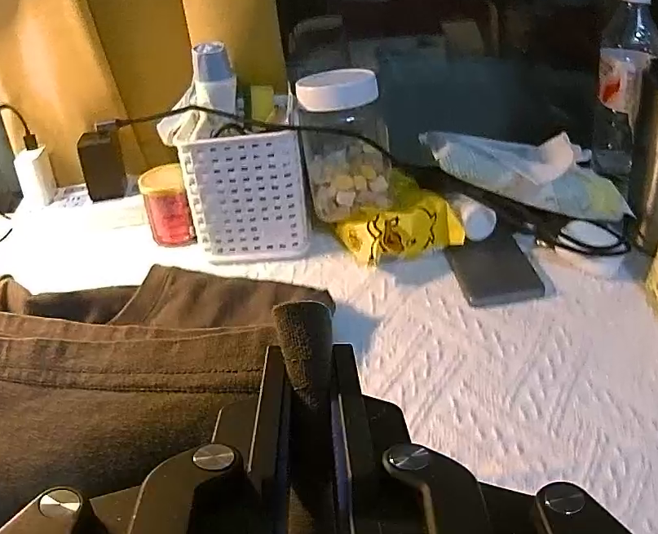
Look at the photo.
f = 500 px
<question>I'd like to know which is nearer the camera: the point at <337, 386> or the point at <231, 78>.
[1] the point at <337, 386>
[2] the point at <231, 78></question>
<answer>[1]</answer>
<question>Tell me how far into the scene the point at <642, 346> sits, measured from the camera.
[1] 14.3 cm
[2] 30.8 cm</question>
<answer>[2]</answer>
<question>What's the distance to the point at <418, 6> from the camera position?
[1] 86.4 cm
[2] 51.1 cm
[3] 146.0 cm</question>
<answer>[2]</answer>
<question>Could you tell me how far apart the point at <64, 373> and the point at <418, 6> really are?
[1] 109.3 cm
[2] 52.0 cm</question>
<answer>[2]</answer>
<question>If you stretched a string from the point at <258, 518> straight to the point at <113, 175>, how long would it be?
[1] 100.1 cm
[2] 46.1 cm</question>
<answer>[2]</answer>
